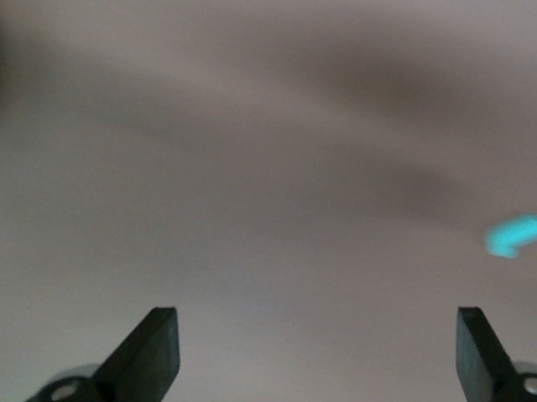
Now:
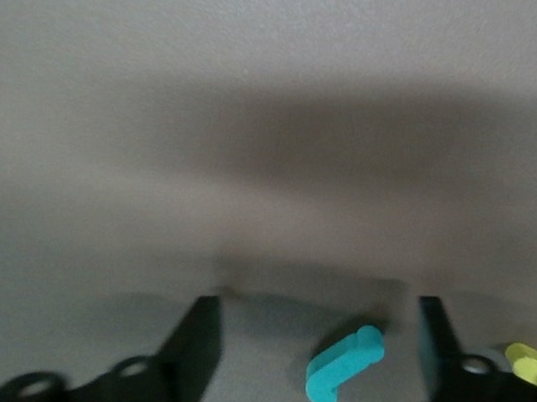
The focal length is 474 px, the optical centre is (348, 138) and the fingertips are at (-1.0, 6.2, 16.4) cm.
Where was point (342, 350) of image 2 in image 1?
[522, 223]
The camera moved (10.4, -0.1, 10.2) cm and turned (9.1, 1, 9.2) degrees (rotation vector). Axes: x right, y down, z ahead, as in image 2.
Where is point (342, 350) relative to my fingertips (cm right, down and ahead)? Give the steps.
Match in image 1: (522, 223)
Lens distortion: small
Without the rotation = (522, 223) rotated by (-9.1, -1, -9.2) degrees = (537, 273)
Shift in x = 537 − 342 = 195 px
Pixels from centre = 537 − 348 = 189 px
Depth = (focal length × move right − pixels from centre × move ahead) ÷ shift = (474 × 10.4 − 189 × 10.2) ÷ 195 = (4929.6 − 1927.8) ÷ 195 = 3001.8 ÷ 195 = 15.4 cm
Right of the camera = (x − centre x) × depth ÷ focal length = (342 − 348) × 15.4 ÷ 474 = -0.2 cm
Down from the camera = (y − centre y) × depth ÷ focal length = (350 − 138) × 15.4 ÷ 474 = 6.9 cm
From the fingertips = (right, down, depth) − fingertips = (-0.2, 6.9, 15.4) − (-1.0, 6.2, 16.4) = (0.8, 0.7, -1.0) cm
Between the fingers? yes
